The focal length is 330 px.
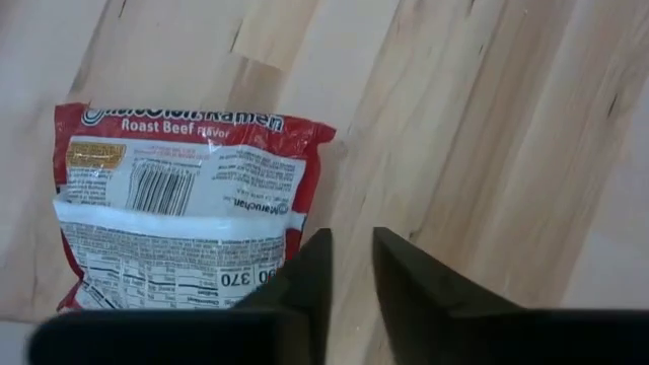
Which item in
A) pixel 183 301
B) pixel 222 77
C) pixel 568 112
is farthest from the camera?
pixel 222 77

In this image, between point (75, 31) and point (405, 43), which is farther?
point (75, 31)

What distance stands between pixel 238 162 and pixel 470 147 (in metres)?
0.119

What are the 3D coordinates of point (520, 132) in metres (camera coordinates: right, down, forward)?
(0.102, -0.028, 0.170)

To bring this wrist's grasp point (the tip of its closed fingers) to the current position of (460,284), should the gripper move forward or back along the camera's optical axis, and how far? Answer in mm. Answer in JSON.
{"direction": "back", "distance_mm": 42}

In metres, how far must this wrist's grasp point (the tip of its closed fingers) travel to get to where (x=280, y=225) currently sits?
0.050

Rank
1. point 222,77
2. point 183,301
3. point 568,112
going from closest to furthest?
point 183,301 → point 568,112 → point 222,77

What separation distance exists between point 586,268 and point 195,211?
0.627 ft

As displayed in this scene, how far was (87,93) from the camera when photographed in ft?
0.673

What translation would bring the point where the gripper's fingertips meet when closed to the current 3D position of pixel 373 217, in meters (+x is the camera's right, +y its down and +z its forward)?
(0.015, -0.002, 0.068)

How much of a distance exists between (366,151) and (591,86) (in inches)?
4.72

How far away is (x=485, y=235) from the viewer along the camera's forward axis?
0.556 feet

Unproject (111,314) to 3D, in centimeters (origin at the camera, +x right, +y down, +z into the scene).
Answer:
(-2.3, 1.4, 3.5)

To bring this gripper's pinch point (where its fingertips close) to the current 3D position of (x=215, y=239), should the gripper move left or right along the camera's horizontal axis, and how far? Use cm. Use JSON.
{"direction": "left", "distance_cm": 5.8}

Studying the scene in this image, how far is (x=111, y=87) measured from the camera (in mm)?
203

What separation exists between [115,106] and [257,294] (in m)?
0.195

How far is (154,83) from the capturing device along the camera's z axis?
7.86 inches

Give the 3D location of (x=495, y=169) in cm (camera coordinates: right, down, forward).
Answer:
(8.8, -0.8, 17.1)

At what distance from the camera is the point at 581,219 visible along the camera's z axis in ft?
0.538

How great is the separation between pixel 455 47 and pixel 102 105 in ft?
0.700

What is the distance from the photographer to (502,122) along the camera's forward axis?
172 mm

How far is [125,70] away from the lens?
0.665 ft

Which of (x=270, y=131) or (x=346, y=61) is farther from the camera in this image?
(x=346, y=61)

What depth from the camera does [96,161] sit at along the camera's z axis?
0.163 m

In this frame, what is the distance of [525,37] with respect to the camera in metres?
0.173

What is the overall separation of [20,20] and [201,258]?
21.6 centimetres

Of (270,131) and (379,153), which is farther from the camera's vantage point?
(379,153)
